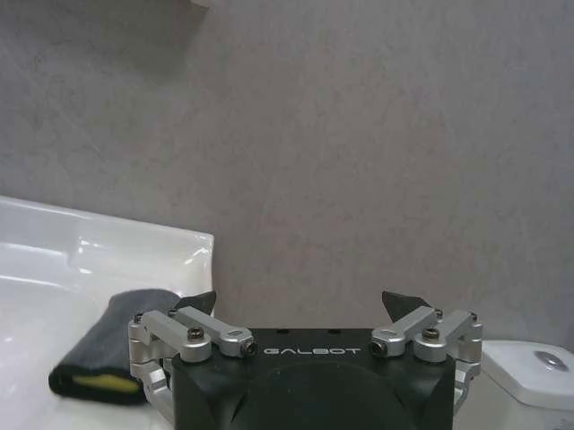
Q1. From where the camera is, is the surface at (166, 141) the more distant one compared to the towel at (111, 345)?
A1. yes

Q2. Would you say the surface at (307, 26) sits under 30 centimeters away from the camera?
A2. no

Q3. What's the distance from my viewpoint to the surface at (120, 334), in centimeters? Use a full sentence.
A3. From where the picture was taken, the surface at (120, 334) is about 35.6 centimeters away.

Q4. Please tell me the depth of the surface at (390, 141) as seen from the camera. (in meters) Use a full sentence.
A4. From the lens, the surface at (390, 141) is about 0.683 meters away.

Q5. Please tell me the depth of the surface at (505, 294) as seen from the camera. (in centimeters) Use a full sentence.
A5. The surface at (505, 294) appears at a camera distance of 86.7 centimeters.

